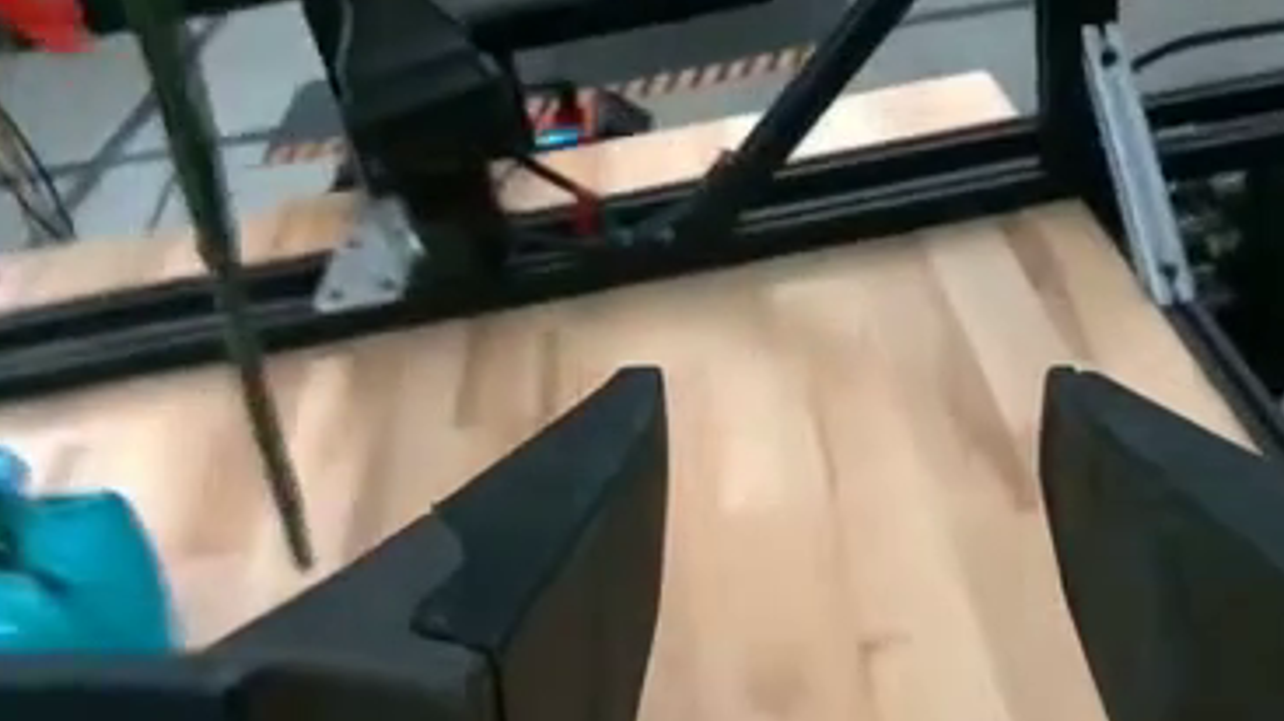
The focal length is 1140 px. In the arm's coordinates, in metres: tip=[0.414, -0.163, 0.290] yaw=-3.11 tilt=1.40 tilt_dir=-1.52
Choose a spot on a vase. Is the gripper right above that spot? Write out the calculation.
Vase: at (71, 603)
Going straight down, the gripper lands: below the picture
Error right in the picture ~ -0.285 m
Error up in the picture ~ 0.200 m
Picture right, in the arm's axes = (cos(yaw), sin(yaw)) = (cos(-3.11), sin(-3.11)) = (-1.000, -0.032)
Picture up, in the arm's axes = (-sin(yaw), cos(yaw)) = (0.032, -1.000)
Move = error right * picture right + error up * picture up = -0.285 * (-1.000, -0.032) + 0.200 * (0.032, -1.000) = (0.291, -0.191) m
New position = tip + move = (0.414, -0.163) + (0.291, -0.191) = (0.705, -0.354) m
Distance to move = sqrt(0.291**2 + (-0.191)**2) = 0.348 m
Lined up (within 0.02 m)? 0.348 >= 0.02, so no
